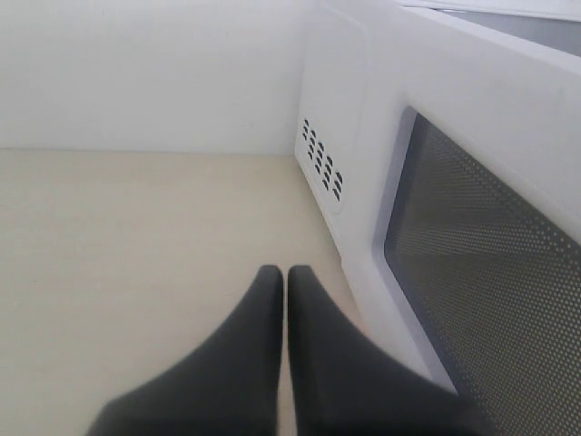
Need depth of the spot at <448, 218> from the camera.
Somewhere near 27.4 centimetres.

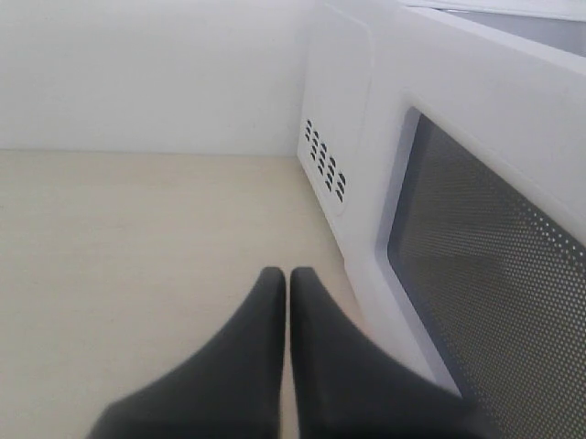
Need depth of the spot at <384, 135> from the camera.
Somewhere near 35.5 centimetres.

